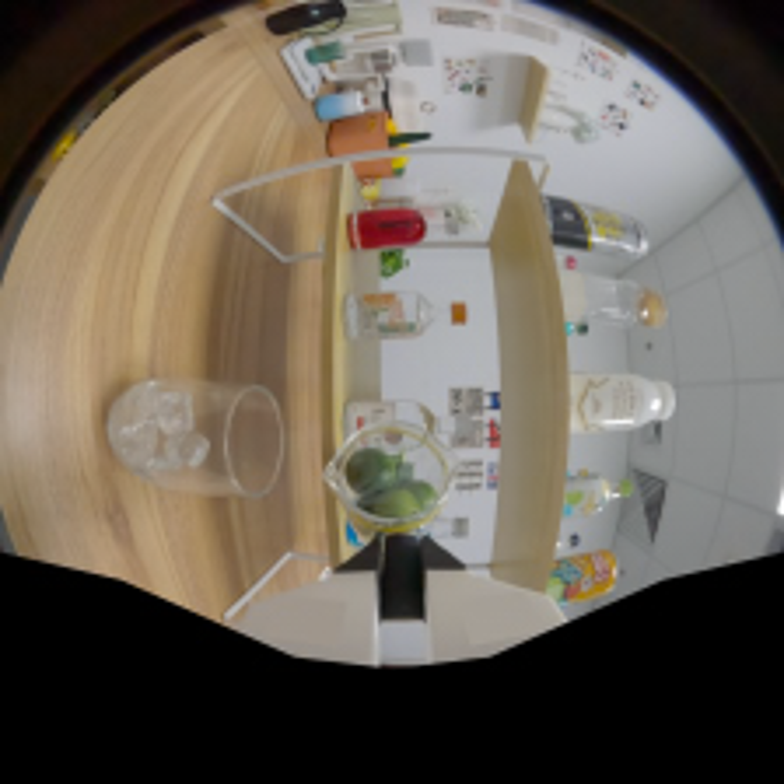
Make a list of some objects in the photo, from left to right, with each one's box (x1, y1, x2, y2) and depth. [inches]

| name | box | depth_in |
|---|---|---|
| clear glass cup | [108, 378, 284, 497] | 4.8 |
| ice cube | [130, 385, 158, 424] | 5.4 |
| ice cube | [158, 392, 192, 434] | 5.2 |
| ice cube | [164, 430, 210, 469] | 4.8 |
| wooden shelf | [322, 161, 567, 592] | 9.6 |
| clear glass bottle | [343, 290, 469, 340] | 9.0 |
| red bottle | [346, 210, 427, 248] | 9.4 |
| clear glass bottle | [560, 270, 668, 329] | 8.2 |
| clear glass bottle | [564, 472, 634, 518] | 8.3 |
| white bottle | [570, 374, 676, 434] | 8.0 |

